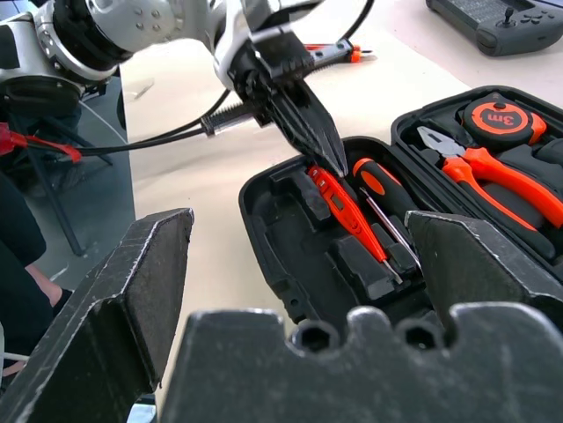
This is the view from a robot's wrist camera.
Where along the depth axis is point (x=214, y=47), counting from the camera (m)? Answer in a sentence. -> The range from the camera to point (x=214, y=47) is 0.262 metres.
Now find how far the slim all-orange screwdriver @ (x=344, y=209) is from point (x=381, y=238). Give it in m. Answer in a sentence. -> distance from point (x=381, y=238) to the slim all-orange screwdriver @ (x=344, y=209) is roughly 0.034 metres
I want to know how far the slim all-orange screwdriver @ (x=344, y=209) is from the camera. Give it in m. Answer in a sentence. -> The z-distance from the camera to the slim all-orange screwdriver @ (x=344, y=209) is 0.260 metres.
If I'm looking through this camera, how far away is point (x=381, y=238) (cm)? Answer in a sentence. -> The z-distance from the camera to point (x=381, y=238) is 25.0 centimetres.
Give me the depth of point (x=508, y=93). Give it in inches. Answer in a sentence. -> Point (x=508, y=93) lies at roughly 12.7 inches from the camera.
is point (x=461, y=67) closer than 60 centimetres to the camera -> Yes.
